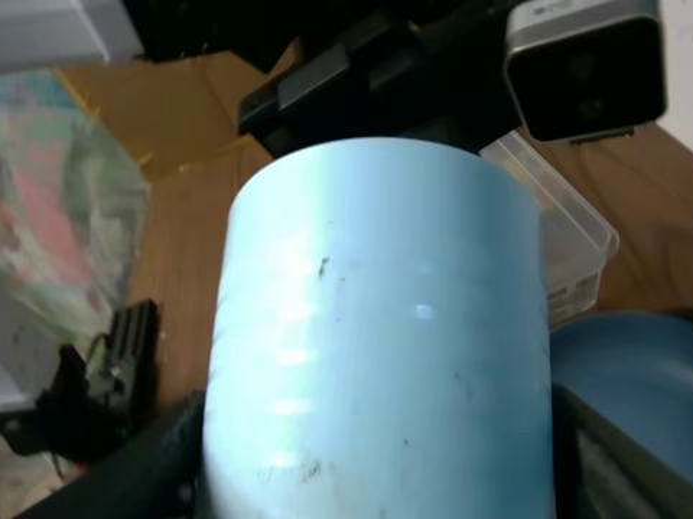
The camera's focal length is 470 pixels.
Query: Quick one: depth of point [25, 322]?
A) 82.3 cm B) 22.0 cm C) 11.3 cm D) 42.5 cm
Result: D)
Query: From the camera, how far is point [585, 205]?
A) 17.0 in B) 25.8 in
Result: A)
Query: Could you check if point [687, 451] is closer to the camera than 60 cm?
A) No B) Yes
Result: B)
